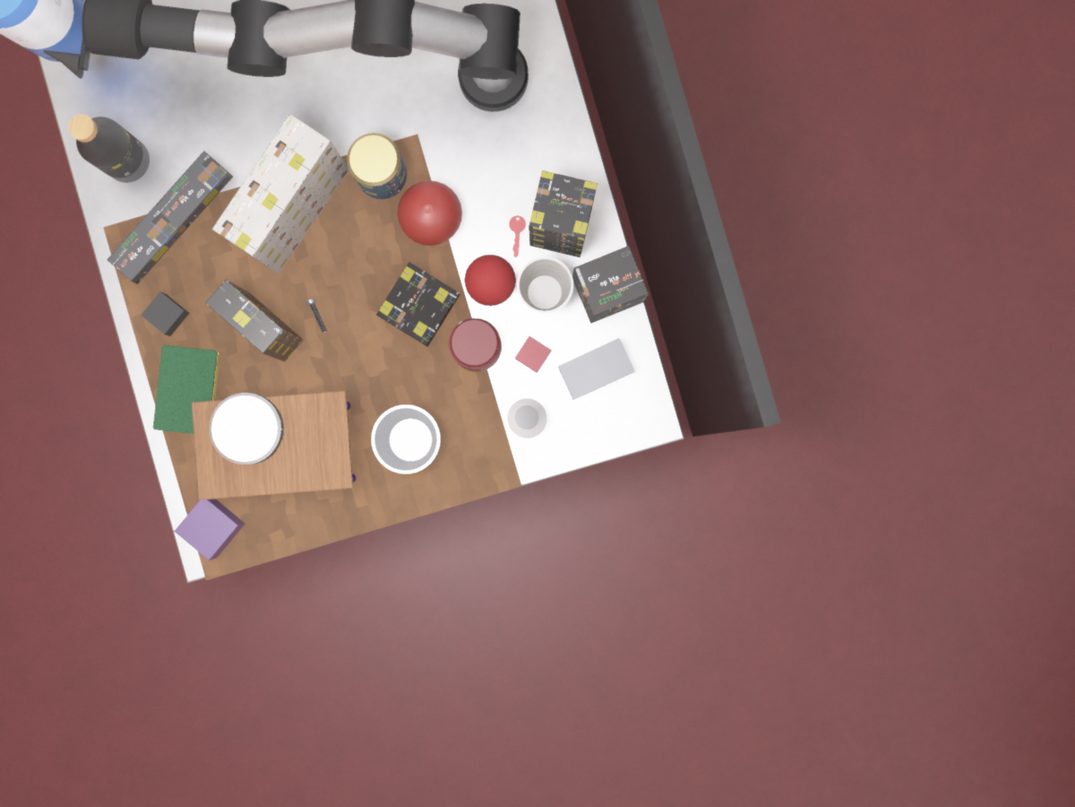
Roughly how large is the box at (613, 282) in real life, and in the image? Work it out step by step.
True span ≈ 7.8 cm
Endpoints: (580, 296), (639, 272)
Span in pixels = √((639 - 580)² + (296 - 272)²) = 64 px
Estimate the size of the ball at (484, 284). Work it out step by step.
True span ≈ 6.5 cm
Endpoints: (471, 298), (507, 262)
Span in pixels = √((507 - 471)² + (298 - 262)²) = 51 px
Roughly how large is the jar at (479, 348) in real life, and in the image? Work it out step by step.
True span ≈ 6.7 cm
Endpoints: (456, 325), (494, 363)
Span in pixels = √((494 - 456)² + (363 - 325)²) = 54 px
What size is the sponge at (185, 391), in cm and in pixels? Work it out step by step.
True span ≈ 10.9 cm
Endpoints: (181, 432), (191, 348)
Span in pixels = √((191 - 181)² + (432 - 348)²) = 85 px
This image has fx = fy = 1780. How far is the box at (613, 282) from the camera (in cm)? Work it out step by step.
Depth = focal length · true span / span in pixels = 1780 · 7.8 / 64 = 216.9 cm
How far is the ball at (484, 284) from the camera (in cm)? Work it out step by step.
Depth = focal length · true span / span in pixels = 1780 · 6.5 / 51 = 226.9 cm
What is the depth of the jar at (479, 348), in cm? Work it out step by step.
Depth = focal length · true span / span in pixels = 1780 · 6.7 / 54 = 220.9 cm
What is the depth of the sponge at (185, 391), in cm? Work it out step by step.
Depth = focal length · true span / span in pixels = 1780 · 10.9 / 85 = 228.3 cm
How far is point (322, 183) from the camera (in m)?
2.206
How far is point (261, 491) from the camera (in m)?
2.128
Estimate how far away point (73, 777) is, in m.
2.980
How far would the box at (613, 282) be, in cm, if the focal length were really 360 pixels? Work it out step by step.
Depth = focal length · true span / span in pixels = 360 · 7.8 / 64 = 43.9 cm
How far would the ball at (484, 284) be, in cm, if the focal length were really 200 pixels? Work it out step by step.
Depth = focal length · true span / span in pixels = 200 · 6.5 / 51 = 25.5 cm
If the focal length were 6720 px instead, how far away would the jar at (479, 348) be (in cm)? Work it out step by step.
Depth = focal length · true span / span in pixels = 6720 · 6.7 / 54 = 833.8 cm
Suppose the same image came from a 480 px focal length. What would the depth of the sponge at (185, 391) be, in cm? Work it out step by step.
Depth = focal length · true span / span in pixels = 480 · 10.9 / 85 = 61.6 cm
